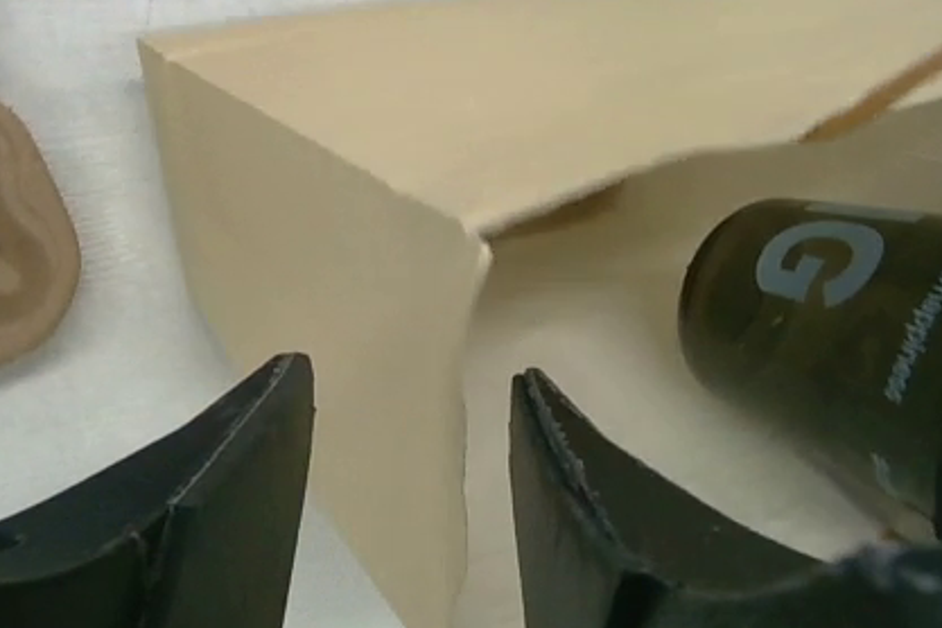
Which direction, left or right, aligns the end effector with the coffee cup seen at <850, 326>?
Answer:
Right
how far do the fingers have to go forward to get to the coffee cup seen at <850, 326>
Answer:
0.049 m
